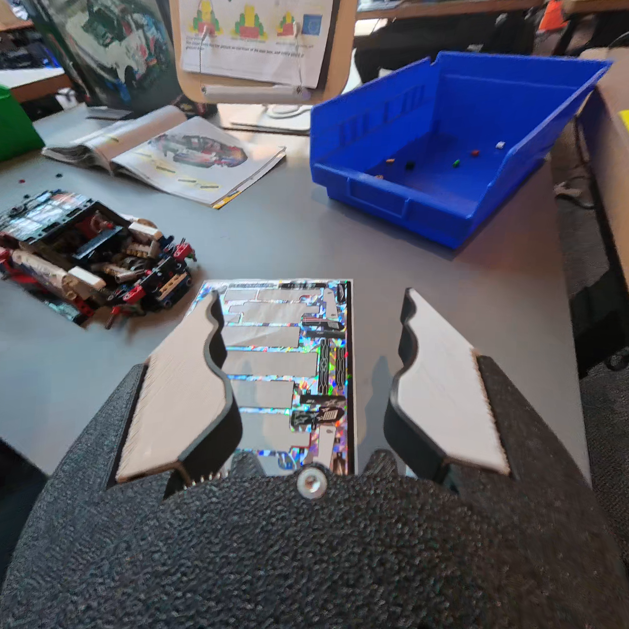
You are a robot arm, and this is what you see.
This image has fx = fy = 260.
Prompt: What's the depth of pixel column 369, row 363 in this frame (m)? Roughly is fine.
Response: Somewhere near 0.21 m.

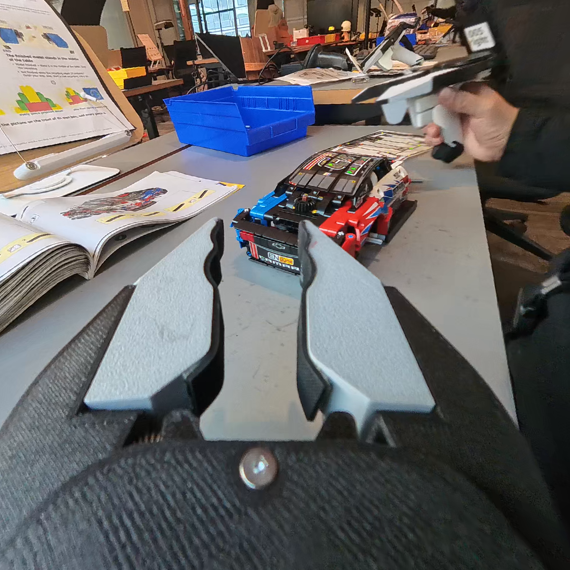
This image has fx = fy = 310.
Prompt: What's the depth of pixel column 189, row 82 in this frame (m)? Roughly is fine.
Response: Somewhere near 4.41 m.

